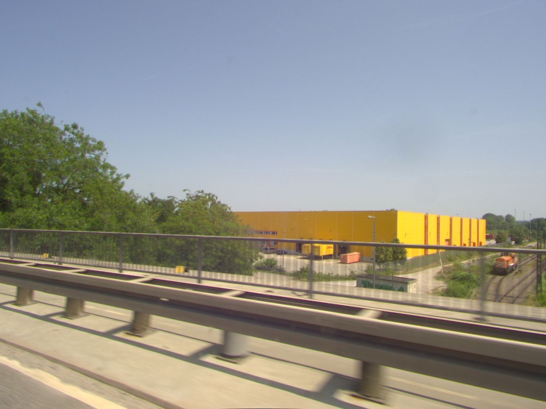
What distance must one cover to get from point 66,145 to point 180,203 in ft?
58.7

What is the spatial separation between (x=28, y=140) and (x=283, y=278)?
4508 centimetres

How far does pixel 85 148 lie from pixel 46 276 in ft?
67.4

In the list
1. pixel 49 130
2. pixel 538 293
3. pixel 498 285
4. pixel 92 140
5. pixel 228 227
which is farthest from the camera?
pixel 498 285

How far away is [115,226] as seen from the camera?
2179cm

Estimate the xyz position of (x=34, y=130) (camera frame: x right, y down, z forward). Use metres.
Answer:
(-14.02, -4.20, 19.22)

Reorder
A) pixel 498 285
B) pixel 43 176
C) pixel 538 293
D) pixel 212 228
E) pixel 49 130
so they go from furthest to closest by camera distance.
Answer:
pixel 498 285
pixel 538 293
pixel 212 228
pixel 49 130
pixel 43 176

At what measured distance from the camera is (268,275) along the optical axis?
61234 mm

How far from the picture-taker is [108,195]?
21.7 m

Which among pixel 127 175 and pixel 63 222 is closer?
pixel 63 222

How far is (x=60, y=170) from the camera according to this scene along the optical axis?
19.6 metres

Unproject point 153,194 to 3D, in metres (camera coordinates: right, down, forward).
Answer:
(-12.32, -0.95, 33.99)

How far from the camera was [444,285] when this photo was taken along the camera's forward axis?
5846 centimetres

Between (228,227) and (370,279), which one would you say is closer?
(228,227)

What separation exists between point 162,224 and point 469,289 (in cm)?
4829

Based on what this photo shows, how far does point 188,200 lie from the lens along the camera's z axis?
1311 inches

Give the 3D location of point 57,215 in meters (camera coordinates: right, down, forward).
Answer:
(-12.65, 0.61, 19.17)

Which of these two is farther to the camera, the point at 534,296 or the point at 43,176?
the point at 534,296

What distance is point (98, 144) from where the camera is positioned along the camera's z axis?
22.9 meters

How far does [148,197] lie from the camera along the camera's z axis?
33.7 meters

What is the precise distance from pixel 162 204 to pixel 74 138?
40.5 feet

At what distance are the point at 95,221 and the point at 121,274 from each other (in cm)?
1404

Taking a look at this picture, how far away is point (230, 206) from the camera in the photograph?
3626cm
